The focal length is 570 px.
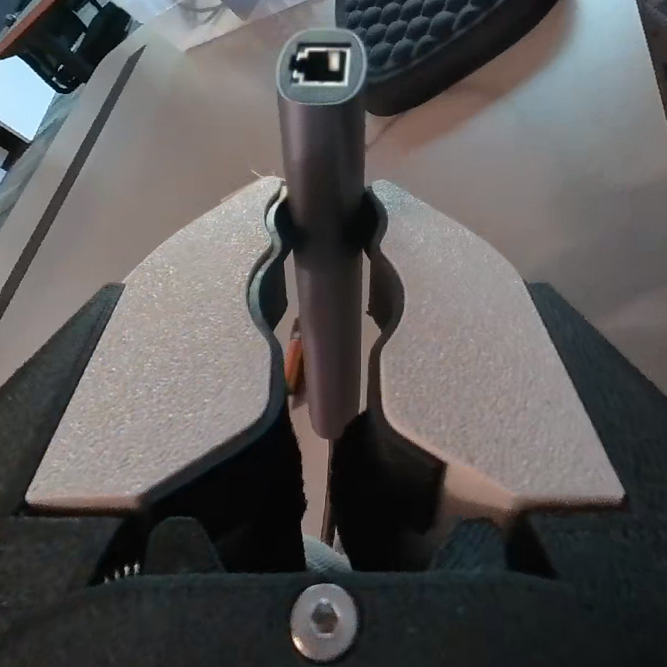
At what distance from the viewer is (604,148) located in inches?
7.59

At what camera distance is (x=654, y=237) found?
17.0cm

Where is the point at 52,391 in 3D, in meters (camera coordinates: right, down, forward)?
(-0.037, 0.007, 0.078)

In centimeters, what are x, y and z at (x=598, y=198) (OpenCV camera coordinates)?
(9.0, -4.7, 18.7)

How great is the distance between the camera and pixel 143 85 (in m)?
0.624

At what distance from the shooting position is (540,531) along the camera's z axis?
65 millimetres

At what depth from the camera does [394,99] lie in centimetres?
27.3

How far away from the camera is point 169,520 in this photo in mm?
66

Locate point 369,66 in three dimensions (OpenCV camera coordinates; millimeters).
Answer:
(20, -143, 280)

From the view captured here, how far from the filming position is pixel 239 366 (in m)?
0.081

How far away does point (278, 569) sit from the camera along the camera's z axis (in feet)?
0.643

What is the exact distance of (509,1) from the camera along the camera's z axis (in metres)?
0.235
